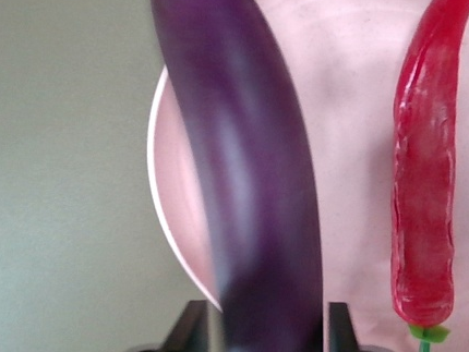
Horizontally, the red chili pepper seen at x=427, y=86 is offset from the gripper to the right.
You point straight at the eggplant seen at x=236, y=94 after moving 0.8 centimetres left and 8.7 centimetres up.
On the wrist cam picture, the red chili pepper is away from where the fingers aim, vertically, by 9.2 centimetres up.
